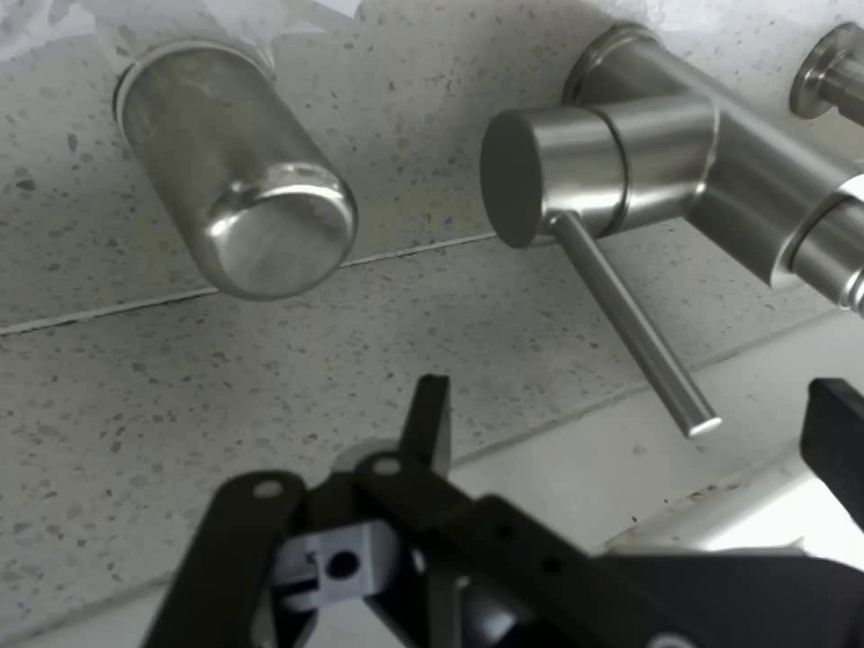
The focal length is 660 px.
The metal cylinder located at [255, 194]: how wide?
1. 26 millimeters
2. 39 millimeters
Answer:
2.
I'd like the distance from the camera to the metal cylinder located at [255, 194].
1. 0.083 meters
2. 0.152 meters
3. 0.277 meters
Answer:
2.
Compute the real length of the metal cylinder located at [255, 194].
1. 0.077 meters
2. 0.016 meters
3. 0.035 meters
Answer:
1.
